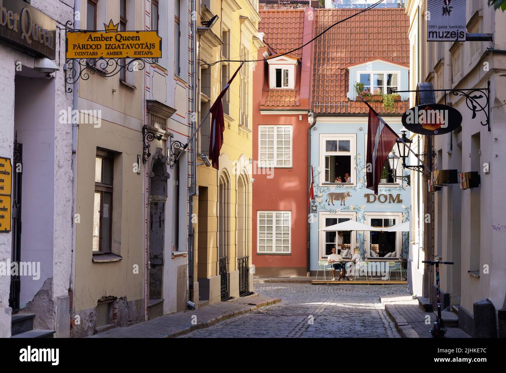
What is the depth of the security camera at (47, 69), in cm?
1085.2
